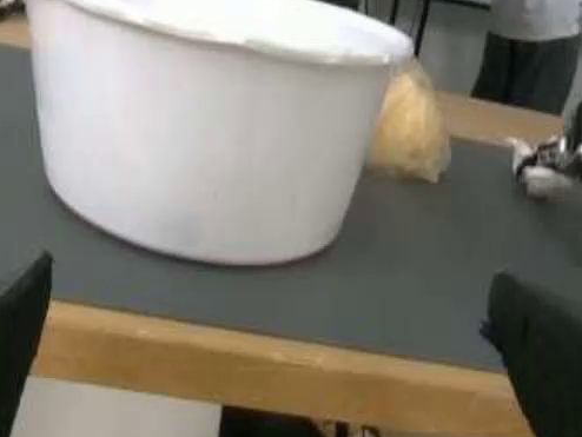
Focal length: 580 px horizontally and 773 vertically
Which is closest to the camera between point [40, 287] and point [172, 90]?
Of point [40, 287] and point [172, 90], the camera is closer to point [40, 287].
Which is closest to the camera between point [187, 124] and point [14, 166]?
Of point [187, 124] and point [14, 166], the camera is closer to point [187, 124].
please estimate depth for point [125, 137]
The distance from the camera to point [125, 137] is 263 millimetres.
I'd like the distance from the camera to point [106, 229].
Seen from the camera, point [106, 229] lies at a depth of 287 millimetres.
